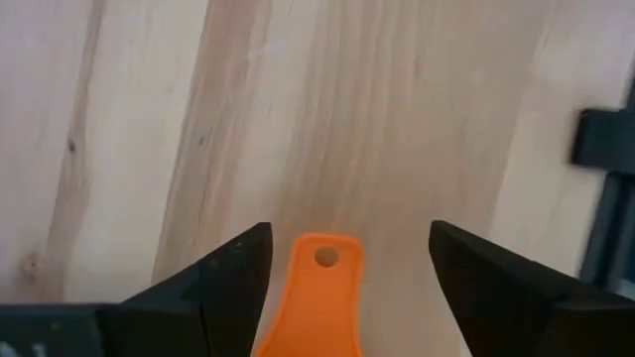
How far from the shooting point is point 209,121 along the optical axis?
13.4 centimetres

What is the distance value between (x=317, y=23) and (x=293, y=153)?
0.06 m

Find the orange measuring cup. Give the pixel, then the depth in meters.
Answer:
(315, 297), 0.131 meters

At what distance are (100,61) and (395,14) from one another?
0.12m

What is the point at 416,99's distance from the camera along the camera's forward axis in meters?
0.14

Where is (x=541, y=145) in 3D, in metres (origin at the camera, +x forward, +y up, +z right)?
(0.138, 0.016, 0.096)

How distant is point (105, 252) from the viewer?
136 millimetres

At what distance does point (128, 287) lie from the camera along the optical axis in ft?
0.45

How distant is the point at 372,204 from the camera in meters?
0.14

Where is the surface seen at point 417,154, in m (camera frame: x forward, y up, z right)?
(0.137, 0.012, 0.041)

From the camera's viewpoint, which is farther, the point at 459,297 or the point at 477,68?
the point at 477,68

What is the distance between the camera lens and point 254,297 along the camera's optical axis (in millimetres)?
86

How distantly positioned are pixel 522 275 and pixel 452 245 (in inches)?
0.89

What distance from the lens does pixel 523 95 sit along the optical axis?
0.14 m

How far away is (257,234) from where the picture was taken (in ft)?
0.30

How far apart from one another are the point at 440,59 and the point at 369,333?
0.12 meters

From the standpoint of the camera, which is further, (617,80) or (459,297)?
(617,80)
